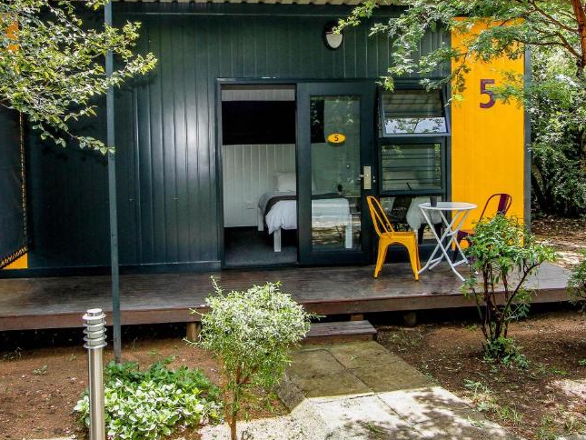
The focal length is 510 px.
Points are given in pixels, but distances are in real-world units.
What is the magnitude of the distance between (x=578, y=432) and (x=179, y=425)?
209 cm

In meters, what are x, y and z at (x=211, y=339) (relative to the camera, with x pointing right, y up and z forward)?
(-0.38, -0.55, 2.37)

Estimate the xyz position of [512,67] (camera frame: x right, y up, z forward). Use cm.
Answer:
(245, 172, 596)

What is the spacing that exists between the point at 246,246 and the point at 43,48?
480cm

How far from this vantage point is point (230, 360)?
7.73 feet

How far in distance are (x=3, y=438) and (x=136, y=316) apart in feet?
4.65

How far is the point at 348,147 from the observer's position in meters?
5.66

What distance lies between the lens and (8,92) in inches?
91.7

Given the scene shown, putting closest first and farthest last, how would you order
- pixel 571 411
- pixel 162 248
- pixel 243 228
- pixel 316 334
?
pixel 571 411
pixel 316 334
pixel 162 248
pixel 243 228

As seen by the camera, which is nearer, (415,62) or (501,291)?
(501,291)

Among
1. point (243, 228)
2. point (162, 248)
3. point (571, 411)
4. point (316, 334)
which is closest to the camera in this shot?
point (571, 411)

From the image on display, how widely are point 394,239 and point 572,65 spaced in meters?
2.05

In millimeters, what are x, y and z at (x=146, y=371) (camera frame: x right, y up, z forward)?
(-976, -1001, 3366)

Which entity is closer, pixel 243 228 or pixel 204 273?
pixel 204 273

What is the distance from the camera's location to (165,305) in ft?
13.9

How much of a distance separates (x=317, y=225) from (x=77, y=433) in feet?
11.2

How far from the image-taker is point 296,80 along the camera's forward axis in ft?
18.1

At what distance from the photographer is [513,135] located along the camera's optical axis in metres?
6.09

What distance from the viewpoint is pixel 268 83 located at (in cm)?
550

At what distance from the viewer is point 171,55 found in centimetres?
527

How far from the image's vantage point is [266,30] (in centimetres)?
545

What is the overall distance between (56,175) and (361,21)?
12.2ft
